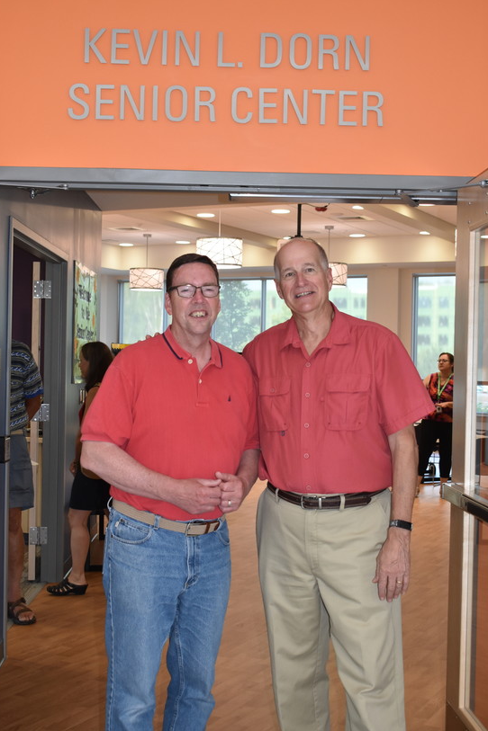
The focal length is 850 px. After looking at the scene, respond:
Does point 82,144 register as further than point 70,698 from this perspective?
No

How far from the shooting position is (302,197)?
3.19 m

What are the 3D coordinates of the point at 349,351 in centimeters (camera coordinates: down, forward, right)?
(-5, 278, 35)

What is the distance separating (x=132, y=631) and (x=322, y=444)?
0.81 m

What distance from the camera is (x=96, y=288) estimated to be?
7358mm

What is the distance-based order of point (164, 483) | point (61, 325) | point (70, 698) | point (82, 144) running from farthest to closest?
point (61, 325) → point (70, 698) → point (82, 144) → point (164, 483)

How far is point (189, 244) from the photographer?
48.6 ft

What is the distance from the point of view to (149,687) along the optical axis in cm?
249

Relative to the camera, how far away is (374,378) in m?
2.75

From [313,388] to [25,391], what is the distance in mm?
2728

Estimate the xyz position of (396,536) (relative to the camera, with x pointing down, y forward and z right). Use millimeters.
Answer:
(527, 2622, 470)

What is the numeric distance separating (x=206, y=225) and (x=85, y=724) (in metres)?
9.57

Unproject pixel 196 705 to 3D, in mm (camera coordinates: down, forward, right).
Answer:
(1051, 2629, -146)

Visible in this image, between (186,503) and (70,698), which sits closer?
(186,503)

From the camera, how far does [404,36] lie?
310cm

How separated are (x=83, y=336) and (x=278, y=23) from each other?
12.4ft

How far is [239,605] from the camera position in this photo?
5512 millimetres

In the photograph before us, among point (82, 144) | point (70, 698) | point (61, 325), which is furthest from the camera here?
point (61, 325)

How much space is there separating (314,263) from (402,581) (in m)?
1.04

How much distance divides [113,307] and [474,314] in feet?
45.8

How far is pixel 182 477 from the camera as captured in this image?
2.55 metres

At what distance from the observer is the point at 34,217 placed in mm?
4889

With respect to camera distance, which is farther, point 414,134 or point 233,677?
point 233,677
